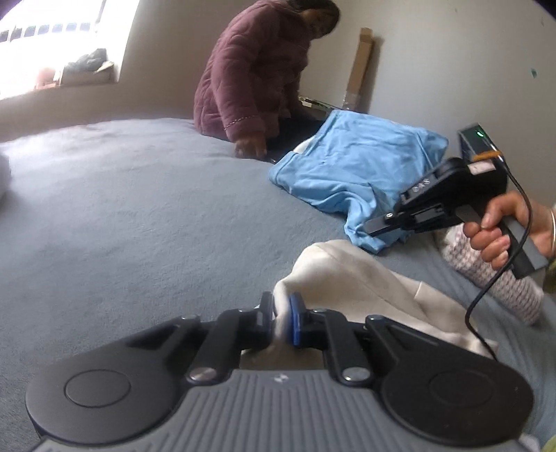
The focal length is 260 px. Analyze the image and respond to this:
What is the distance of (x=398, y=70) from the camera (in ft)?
4.365

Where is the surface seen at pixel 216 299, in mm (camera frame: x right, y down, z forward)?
(-60, 57, 225)

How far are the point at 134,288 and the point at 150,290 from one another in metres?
0.016

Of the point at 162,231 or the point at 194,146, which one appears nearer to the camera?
the point at 162,231

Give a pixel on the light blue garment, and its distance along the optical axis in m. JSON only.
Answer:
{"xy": [354, 167], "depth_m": 0.488}

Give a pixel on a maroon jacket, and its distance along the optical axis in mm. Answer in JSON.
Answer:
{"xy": [253, 70], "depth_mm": 692}

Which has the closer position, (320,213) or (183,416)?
(183,416)

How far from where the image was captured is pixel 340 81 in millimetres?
1562

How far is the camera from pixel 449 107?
1.208 meters

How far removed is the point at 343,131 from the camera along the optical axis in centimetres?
53.0

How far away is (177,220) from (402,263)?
33.3cm

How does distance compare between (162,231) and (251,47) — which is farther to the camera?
(251,47)

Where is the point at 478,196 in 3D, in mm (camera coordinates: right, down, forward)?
(194, -39, 203)

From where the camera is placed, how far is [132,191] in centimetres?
34.5

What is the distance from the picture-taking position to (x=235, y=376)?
61mm

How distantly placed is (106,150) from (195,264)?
44.9 centimetres

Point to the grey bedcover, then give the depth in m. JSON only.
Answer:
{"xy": [138, 216], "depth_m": 0.296}

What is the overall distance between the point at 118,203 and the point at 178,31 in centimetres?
156.7

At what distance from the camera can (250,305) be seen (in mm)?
230

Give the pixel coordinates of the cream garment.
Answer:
[365,278]

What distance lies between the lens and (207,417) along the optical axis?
46 millimetres

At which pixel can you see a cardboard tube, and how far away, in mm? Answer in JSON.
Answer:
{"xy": [358, 70], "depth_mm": 1456}
